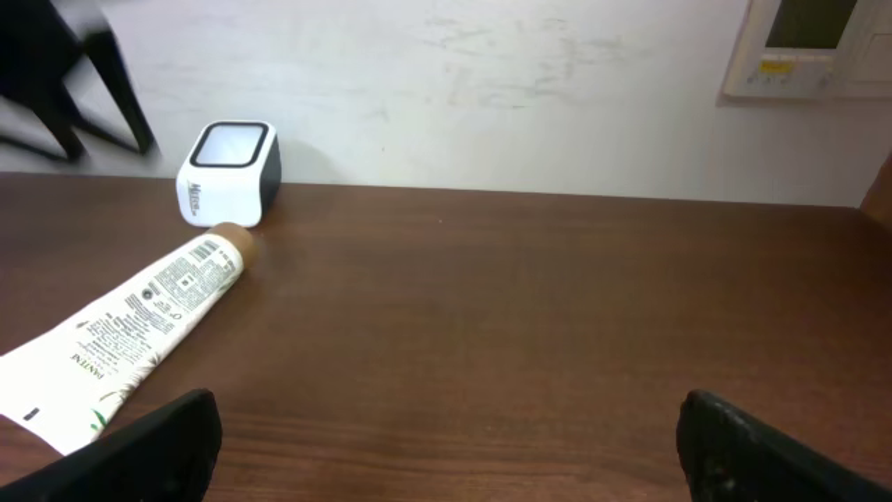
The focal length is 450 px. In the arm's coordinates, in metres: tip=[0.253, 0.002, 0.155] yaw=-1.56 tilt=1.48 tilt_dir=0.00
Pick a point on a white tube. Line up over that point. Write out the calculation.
White tube: at (73, 374)
Where the gripper would land: below the picture
Offset right in the picture ≈ -0.222 m
Offset up in the picture ≈ 0.132 m
Picture right, in the arm's axes = (cos(yaw), sin(yaw)) = (cos(-1.56), sin(-1.56)) = (0.011, -1.000)
Picture up, in the arm's axes = (-sin(yaw), cos(yaw)) = (1.000, 0.011)
Move = offset right × picture right + offset up × picture up = -0.222 × (0.011, -1.000) + 0.132 × (1.000, 0.011) = (0.130, 0.223) m
Goal = tip + move = (0.253, 0.002) + (0.130, 0.223) = (0.383, 0.225) m
Distance to move = √(0.130² + 0.223²) = 0.258 m
Already lined up (within 0.02 m)? 0.258 ≥ 0.02, so no
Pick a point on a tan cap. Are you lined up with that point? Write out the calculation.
Tan cap: at (233, 232)
Where the gripper would land: below the picture
Offset right in the picture ≈ -0.183 m
Offset up in the picture ≈ 0.289 m
Picture right, in the arm's axes = (cos(yaw), sin(yaw)) = (cos(-1.56), sin(-1.56)) = (0.011, -1.000)
Picture up, in the arm's axes = (-sin(yaw), cos(yaw)) = (1.000, 0.011)
Move = offset right × picture right + offset up × picture up = -0.183 × (0.011, -1.000) + 0.289 × (1.000, 0.011) = (0.287, 0.186) m
Goal = tip + move = (0.253, 0.002) + (0.287, 0.186) = (0.540, 0.188) m
Distance to move = √(0.287² + 0.186²) = 0.342 m
Lined up (within 0.02 m)? 0.342 ≥ 0.02, so no
